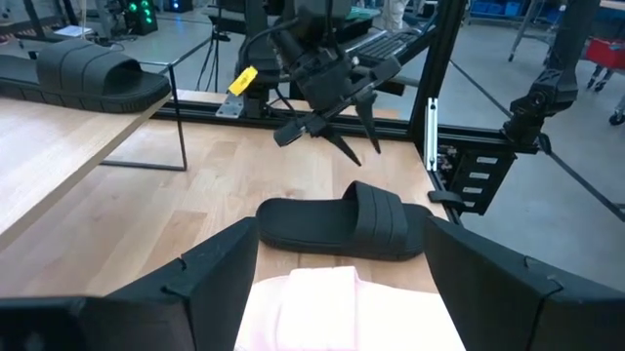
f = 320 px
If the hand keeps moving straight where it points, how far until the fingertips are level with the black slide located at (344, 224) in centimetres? The black slide located at (344, 224) is 28.3 cm ahead.
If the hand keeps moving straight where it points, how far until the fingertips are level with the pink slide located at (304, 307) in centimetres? The pink slide located at (304, 307) is 13.6 cm ahead.
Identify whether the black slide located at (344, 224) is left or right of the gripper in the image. I'd say right.
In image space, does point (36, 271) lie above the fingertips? No.
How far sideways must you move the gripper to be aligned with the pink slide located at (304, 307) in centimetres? About 2.1 cm to the left.
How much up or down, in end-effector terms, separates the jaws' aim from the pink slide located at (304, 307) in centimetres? Roughly 15.5 cm down.
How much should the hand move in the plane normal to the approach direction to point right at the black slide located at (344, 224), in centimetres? Aligning the claw with the black slide located at (344, 224) in gripper coordinates takes 2.8 cm to the right and 14.8 cm down.
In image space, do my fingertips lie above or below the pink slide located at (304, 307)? In the picture, the fingertips are above the pink slide located at (304, 307).
